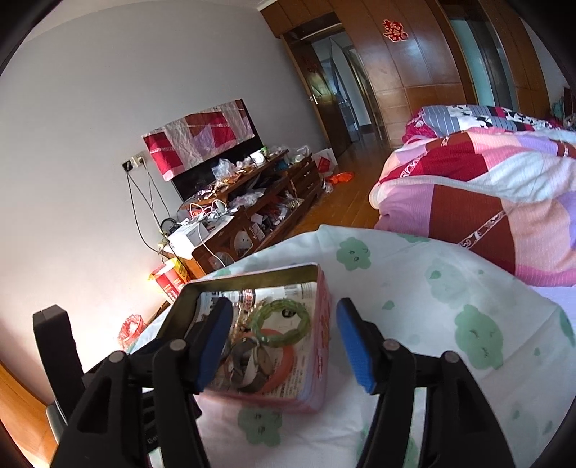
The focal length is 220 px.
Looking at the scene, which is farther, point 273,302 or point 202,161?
point 202,161

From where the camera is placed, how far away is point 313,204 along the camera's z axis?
192.8cm

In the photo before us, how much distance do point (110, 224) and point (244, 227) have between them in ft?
2.98

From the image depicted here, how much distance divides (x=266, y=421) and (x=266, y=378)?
43mm

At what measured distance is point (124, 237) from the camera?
3.860 feet

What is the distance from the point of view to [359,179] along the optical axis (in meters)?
2.07

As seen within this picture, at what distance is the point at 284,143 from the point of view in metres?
2.21

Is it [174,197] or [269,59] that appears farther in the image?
[269,59]

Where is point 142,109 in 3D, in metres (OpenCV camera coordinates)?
(-1.002, -0.983, 1.132)

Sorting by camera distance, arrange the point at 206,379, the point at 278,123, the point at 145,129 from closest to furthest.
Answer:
the point at 206,379 → the point at 145,129 → the point at 278,123

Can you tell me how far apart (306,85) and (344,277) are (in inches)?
122.34

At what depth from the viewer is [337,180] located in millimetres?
2156

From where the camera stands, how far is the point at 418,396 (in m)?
0.12

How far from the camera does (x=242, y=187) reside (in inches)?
59.42

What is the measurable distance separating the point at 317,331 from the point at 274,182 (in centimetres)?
156.6

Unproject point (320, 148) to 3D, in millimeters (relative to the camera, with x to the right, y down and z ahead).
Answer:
(536, -1312, 2739)

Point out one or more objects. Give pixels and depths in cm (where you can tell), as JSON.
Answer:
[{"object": "orange bangle", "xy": [284, 364]}, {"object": "green bangle", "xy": [263, 313]}, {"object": "tin", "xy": [252, 275], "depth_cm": 26.8}]

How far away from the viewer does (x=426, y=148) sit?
57.2 centimetres
